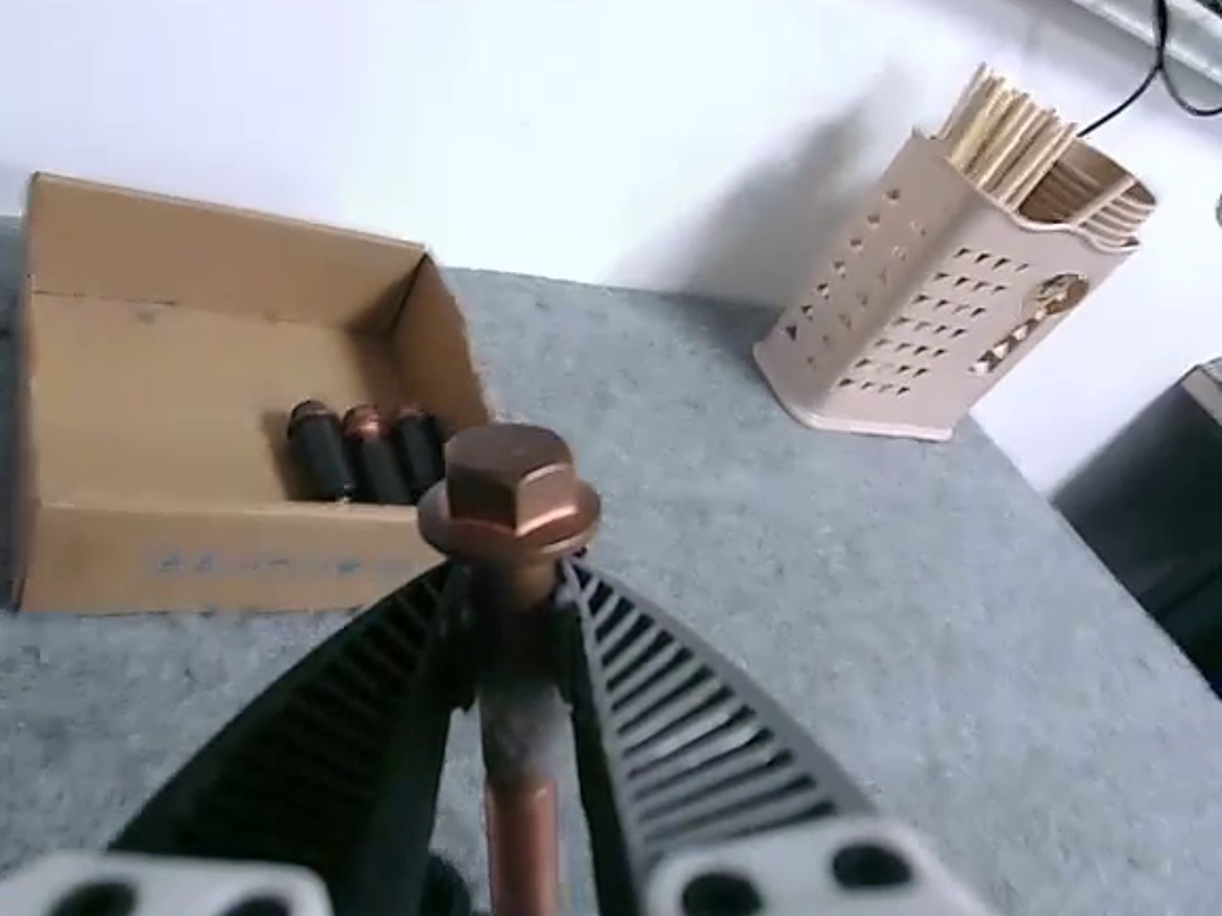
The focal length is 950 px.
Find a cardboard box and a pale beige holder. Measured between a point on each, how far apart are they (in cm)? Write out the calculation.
Cardboard box: pixel (182, 321), depth ≈ 38.7 cm
Pale beige holder: pixel (938, 285), depth ≈ 48.2 cm
Difference in the image plane ≈ 34.6 cm
Depth difference = 48.2 - 38.7 = 9.5 cm
Straight-line distance = sqrt(difference in the image plane^2 + depth difference^2) = sqrt(34.6^2 + 9.5^2) = 35.9 cm
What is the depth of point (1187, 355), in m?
0.880
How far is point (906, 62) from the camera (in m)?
0.519
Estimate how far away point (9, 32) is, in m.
0.343
